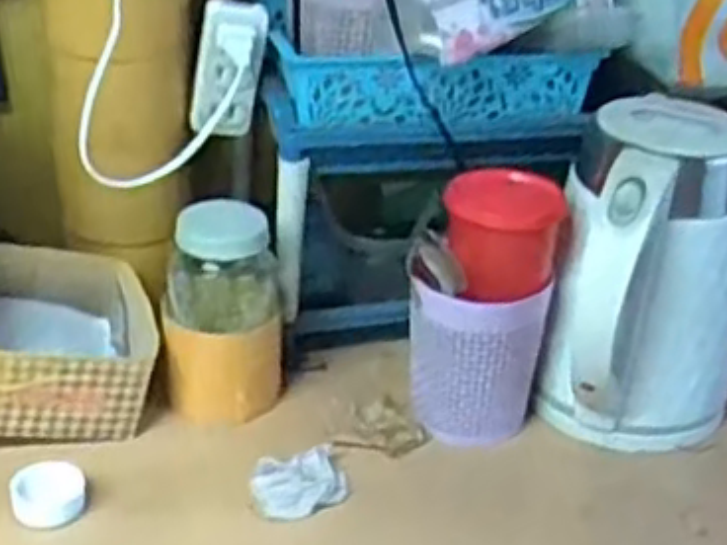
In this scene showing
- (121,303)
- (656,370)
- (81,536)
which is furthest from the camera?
(121,303)

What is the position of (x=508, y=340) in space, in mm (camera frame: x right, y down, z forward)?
(98, 46, 749)

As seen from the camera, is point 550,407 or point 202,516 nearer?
point 202,516

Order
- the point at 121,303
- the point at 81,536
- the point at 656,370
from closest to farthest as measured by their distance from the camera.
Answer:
the point at 81,536 → the point at 656,370 → the point at 121,303

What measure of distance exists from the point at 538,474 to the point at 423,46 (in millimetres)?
301

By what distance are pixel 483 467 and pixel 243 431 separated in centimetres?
16.7

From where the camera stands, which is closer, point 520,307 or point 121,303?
point 520,307

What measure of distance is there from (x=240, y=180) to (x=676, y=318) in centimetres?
40.1

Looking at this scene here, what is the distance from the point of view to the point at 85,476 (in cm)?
70.4

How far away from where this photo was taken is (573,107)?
2.710 feet

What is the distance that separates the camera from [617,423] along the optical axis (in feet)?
2.50

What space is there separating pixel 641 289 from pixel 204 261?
291mm

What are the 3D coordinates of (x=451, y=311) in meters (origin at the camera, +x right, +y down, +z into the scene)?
(0.058, 0.025, 0.732)

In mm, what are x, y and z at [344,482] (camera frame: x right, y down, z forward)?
(-12, 137, 727)

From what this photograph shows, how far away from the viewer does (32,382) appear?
708 mm

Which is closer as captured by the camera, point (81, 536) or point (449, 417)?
point (81, 536)

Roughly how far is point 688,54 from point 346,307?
339 millimetres

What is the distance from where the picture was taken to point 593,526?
731 mm

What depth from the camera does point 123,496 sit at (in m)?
0.71

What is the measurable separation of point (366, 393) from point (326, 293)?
12.7cm

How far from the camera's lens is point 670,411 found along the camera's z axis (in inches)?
29.93

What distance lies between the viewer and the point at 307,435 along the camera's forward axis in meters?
0.76

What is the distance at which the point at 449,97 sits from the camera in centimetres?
79.4
